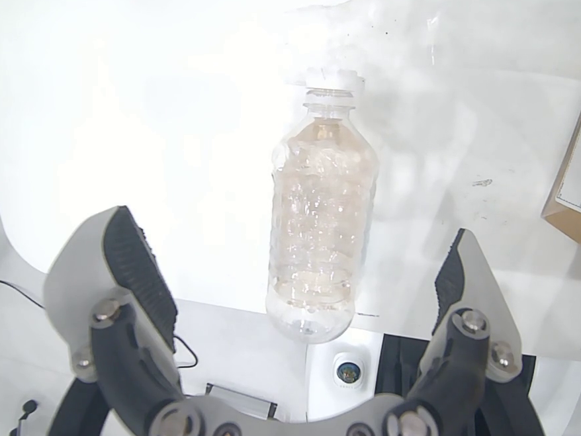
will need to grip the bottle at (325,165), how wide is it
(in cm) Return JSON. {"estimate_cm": 6.2}
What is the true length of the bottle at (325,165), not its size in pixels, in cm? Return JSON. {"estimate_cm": 17.5}
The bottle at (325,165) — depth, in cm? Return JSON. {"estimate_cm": 18.1}
